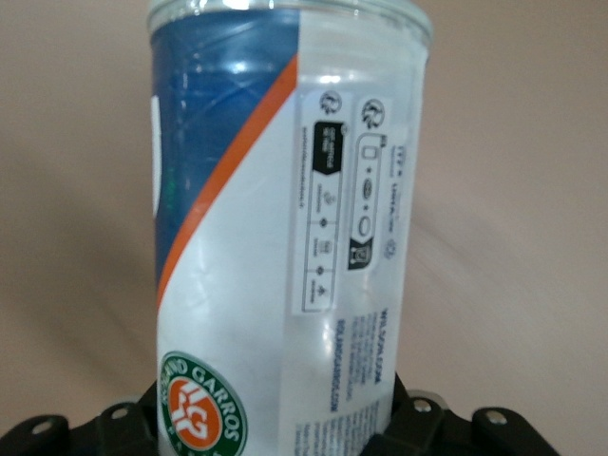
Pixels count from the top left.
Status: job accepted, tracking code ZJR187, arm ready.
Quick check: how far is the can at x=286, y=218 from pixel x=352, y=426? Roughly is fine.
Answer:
6cm
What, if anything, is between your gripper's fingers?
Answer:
A cylindrical container with a printed label appears to be between the black fingers.
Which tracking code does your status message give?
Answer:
ZJR187
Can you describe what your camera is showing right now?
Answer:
A clear cylindrical container with a blue, white and orange printed label stands upright in the middle of the view, with a round green and orange logo near the bottom. Black gripper parts are visible on both sides of its lower end. The background is a plain, blurry beige surface.
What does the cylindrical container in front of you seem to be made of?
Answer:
It seems to be made of clear plastic.
